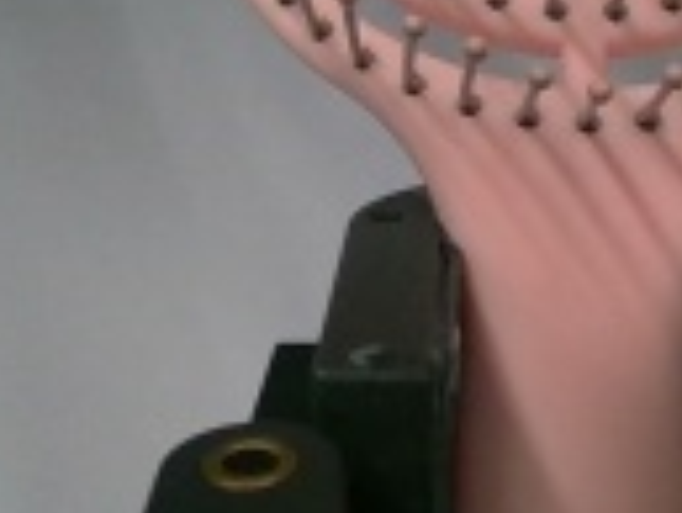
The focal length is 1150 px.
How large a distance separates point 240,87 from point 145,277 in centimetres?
4.8

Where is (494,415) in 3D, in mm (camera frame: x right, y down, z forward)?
(11, 11, 83)

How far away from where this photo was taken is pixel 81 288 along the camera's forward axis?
211 mm

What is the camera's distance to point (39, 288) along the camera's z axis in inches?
8.33

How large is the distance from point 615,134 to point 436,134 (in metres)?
0.013

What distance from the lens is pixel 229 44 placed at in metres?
0.243

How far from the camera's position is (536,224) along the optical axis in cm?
8.0

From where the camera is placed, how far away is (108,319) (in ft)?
0.681

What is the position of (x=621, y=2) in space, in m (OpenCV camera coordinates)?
(0.020, -0.018, 0.079)

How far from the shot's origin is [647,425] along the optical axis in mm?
82

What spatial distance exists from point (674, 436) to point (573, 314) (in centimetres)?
1.3

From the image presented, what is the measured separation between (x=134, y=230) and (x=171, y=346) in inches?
1.03

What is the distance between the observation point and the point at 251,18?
24.7 cm

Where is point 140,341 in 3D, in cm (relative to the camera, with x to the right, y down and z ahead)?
(-3.4, 1.4, 20.5)

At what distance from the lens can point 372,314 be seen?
0.079m

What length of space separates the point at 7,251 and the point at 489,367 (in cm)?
15.1

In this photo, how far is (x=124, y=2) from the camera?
0.250 metres
